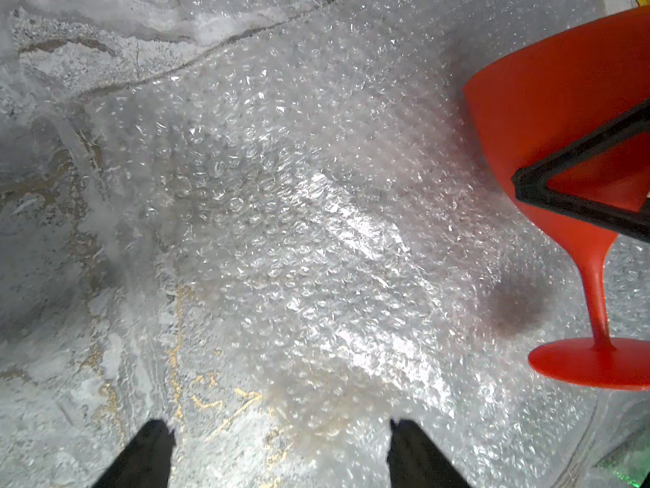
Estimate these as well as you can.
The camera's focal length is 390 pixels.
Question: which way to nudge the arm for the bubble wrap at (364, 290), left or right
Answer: right

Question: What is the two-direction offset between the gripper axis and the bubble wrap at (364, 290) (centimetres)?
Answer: 4.4 to the right, then 4.1 down

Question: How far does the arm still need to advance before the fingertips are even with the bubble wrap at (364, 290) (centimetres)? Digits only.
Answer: 12.1

